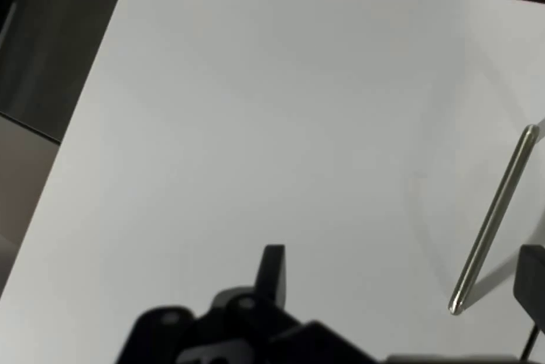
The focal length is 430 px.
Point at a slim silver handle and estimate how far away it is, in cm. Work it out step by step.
Pixel: (529, 136)
Edges: (452, 314), (534, 125)
Span in the image = √((534 − 452)² + (314 − 125)²) = 206 px
True span ≈ 11.7 cm
Distance = focal length × true span ÷ span in the image = 430 × 11.7 ÷ 206 = 24.4 cm
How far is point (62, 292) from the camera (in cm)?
35.7
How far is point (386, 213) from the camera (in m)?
0.273
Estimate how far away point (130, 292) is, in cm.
33.4
